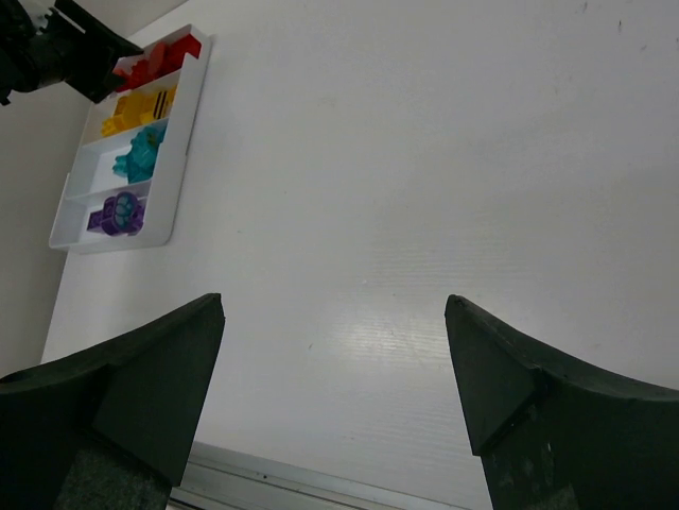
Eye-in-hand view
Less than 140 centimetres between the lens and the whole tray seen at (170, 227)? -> Yep
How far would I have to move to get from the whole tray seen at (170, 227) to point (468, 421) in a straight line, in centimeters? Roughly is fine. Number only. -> 53
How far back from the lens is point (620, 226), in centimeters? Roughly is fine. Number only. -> 29
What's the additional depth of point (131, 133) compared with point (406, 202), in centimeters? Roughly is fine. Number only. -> 27
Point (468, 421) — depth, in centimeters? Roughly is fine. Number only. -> 12
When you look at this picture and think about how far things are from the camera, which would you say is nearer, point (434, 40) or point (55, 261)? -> point (434, 40)
